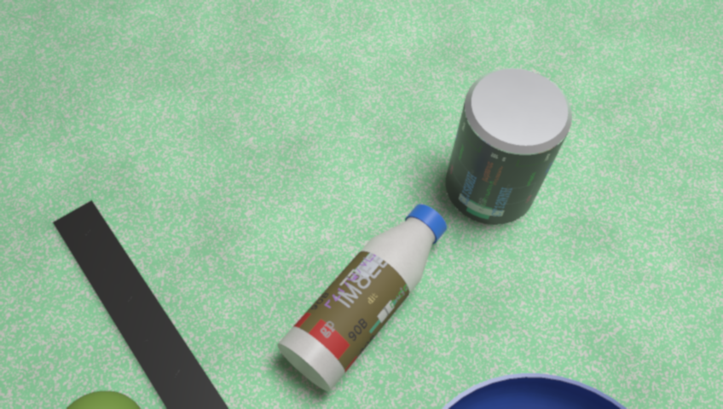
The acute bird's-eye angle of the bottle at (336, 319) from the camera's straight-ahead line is 37°.
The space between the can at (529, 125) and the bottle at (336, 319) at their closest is 29mm.
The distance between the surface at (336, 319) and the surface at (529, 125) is 184mm.
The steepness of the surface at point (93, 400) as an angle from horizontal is 40°.
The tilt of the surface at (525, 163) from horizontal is 90°.
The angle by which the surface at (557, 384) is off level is 83°.
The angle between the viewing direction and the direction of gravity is 29°.
